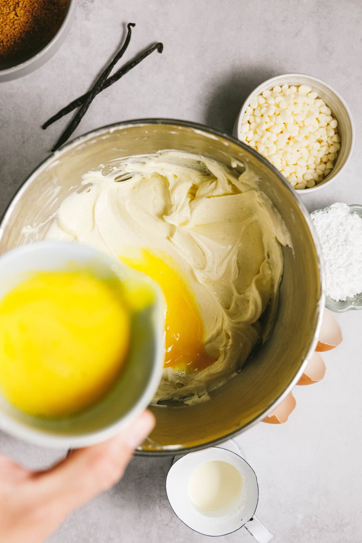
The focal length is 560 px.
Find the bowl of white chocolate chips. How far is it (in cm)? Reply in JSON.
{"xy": [298, 128], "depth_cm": 54.3}
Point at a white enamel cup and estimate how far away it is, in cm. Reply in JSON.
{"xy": [226, 515], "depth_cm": 55.4}
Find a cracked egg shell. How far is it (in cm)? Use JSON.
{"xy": [329, 333], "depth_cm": 54.6}
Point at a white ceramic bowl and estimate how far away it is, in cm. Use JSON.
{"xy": [330, 103], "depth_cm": 55.0}
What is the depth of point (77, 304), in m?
0.374
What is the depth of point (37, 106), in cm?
55.0
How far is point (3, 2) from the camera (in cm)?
52.1
